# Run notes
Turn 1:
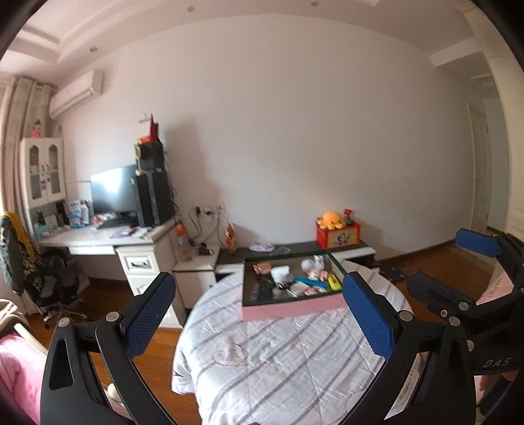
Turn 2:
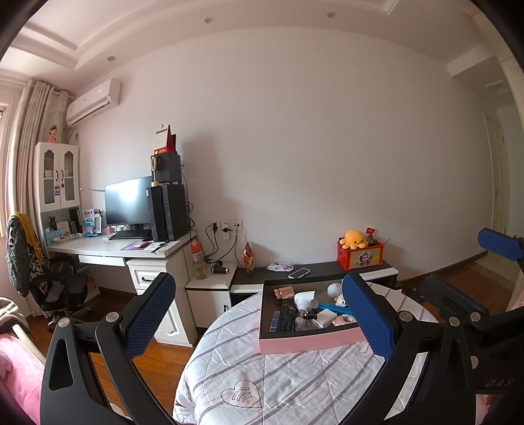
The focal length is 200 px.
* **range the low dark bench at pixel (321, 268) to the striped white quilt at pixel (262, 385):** 1.25 m.
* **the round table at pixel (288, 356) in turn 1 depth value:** 0.31 m.
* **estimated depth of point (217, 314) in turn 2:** 1.22 m.
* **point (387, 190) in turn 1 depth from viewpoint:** 1.59 m.
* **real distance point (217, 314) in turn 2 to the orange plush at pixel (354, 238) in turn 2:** 1.08 m.
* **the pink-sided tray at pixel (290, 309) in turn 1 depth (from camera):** 0.42 m.
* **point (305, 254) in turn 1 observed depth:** 0.65 m.
